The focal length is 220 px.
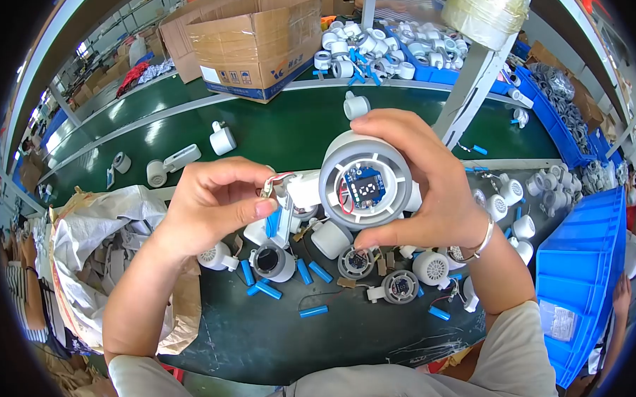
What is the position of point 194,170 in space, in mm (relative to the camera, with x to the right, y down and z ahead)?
(-95, -21, 146)

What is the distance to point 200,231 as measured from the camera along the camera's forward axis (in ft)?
0.462

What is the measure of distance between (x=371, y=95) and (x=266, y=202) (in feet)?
2.133

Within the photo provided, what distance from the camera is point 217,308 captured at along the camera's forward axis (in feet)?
1.168

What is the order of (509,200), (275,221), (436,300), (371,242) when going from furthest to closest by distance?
(509,200), (436,300), (275,221), (371,242)

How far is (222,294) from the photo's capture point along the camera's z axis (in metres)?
0.369

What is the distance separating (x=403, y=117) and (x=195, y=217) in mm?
164

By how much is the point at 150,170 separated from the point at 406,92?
2.886ft

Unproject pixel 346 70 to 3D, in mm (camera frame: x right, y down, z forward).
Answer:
(89, -406, 601)

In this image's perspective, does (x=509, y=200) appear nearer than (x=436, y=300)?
No

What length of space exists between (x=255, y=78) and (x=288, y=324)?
583 mm

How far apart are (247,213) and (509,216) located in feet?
2.147

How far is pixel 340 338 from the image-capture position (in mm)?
331

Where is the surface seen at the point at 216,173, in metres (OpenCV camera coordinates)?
(-0.076, -0.018, 0.150)

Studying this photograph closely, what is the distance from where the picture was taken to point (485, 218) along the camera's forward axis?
0.467 feet

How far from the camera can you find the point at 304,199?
163 mm

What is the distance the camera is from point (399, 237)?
0.138 meters

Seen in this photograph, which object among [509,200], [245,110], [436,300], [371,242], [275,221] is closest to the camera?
[371,242]

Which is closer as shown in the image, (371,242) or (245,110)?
(371,242)

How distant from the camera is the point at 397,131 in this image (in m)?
0.122

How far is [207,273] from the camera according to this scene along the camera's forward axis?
0.388 metres

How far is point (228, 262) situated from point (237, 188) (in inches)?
9.15

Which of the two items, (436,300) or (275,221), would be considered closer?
(275,221)
